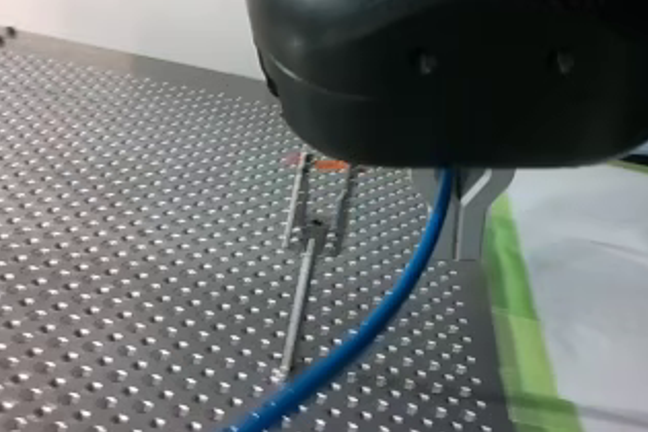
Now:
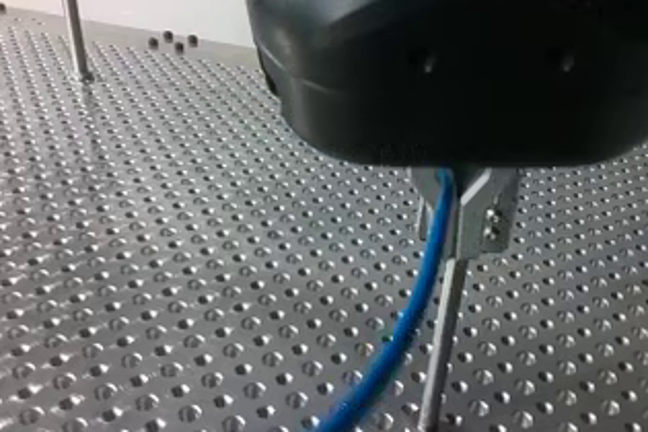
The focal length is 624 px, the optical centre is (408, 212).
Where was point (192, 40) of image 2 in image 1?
[10, 32]
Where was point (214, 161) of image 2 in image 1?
[72, 166]
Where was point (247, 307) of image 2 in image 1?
[137, 295]
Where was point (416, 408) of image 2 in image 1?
[279, 355]
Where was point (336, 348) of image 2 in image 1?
[213, 320]
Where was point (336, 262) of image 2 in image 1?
[201, 253]
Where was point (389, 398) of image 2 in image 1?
[257, 350]
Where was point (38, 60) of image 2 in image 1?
out of view
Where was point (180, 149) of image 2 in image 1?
[35, 155]
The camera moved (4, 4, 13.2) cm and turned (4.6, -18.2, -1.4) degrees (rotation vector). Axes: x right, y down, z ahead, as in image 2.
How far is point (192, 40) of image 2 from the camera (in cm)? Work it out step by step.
Match in image 1: (10, 32)
Lens distortion: small
Without the rotation = (10, 32) rotated by (-4.6, 18.2, 1.4) degrees = (256, 99)
Parallax in x = 256 - 192 = 64 px
Pixels from centre = 256 - 408 = -152 px
Depth = (focal length × move right - pixels from centre × move ahead) / parallax = (624 × 4 - (-152) × 13.2) / 64 = (2496 - (-2006.4)) / 64 = 4502.4 / 64 = 70.3 cm
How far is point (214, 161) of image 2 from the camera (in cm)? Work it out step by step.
Match in image 1: (72, 166)
Lens distortion: small
Without the rotation = (72, 166) rotated by (-4.6, 18.2, 1.4) degrees = (298, 214)
Parallax in x = 298 - 214 = 84 px
Pixels from centre = 298 - 408 = -110 px
Depth = (focal length × move right - pixels from centre × move ahead) / parallax = (624 × 4 - (-110) × 13.2) / 84 = (2496 - (-1452)) / 84 = 3948 / 84 = 47.0 cm
